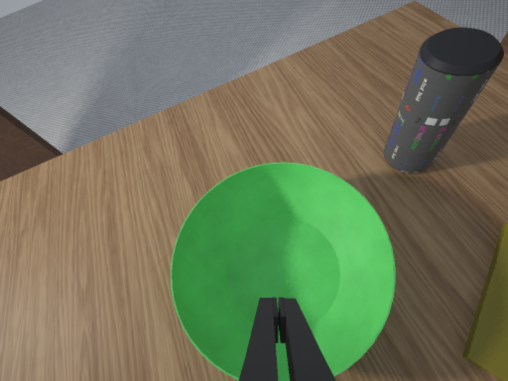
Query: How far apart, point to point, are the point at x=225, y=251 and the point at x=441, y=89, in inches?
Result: 9.4
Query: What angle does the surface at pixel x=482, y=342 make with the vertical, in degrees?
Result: 90
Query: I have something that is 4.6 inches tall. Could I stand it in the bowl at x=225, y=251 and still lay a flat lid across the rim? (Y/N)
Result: N
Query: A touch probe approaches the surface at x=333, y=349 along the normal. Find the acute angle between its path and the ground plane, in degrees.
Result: 34
